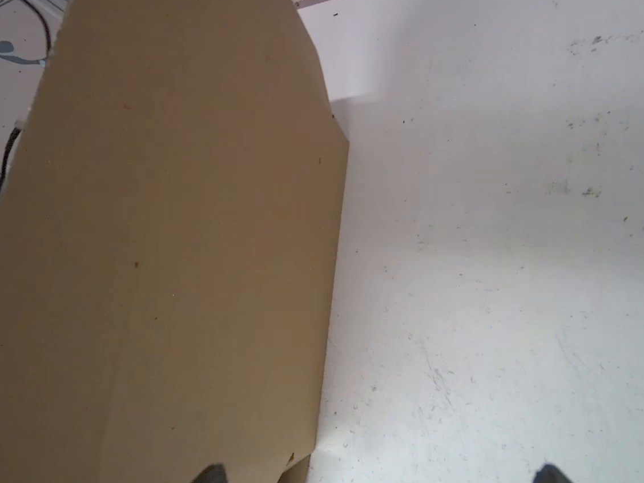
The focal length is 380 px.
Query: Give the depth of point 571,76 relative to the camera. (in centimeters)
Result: ~29.5 centimeters
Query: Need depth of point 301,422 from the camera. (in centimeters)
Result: ~30.6 centimeters
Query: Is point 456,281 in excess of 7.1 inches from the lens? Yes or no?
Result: Yes
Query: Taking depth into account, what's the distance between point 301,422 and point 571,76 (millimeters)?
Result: ~342 millimeters
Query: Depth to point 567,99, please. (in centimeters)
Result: ~29.2 centimeters
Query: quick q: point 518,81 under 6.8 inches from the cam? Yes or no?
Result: No
